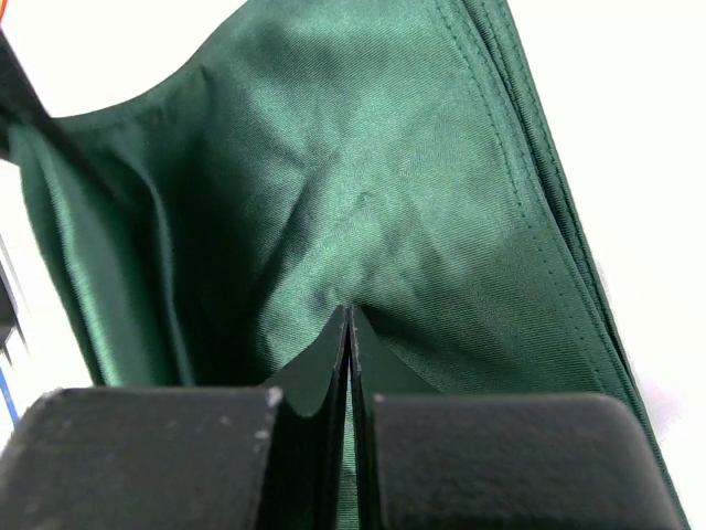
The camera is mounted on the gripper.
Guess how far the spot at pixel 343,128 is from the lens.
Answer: Around 15.0 cm
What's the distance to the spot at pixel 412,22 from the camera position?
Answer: Around 13.5 cm
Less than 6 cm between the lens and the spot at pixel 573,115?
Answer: No
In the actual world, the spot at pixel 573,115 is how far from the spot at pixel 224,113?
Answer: Around 13.3 cm
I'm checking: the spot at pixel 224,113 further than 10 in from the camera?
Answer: No
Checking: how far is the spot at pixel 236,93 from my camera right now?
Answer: Around 17.4 cm
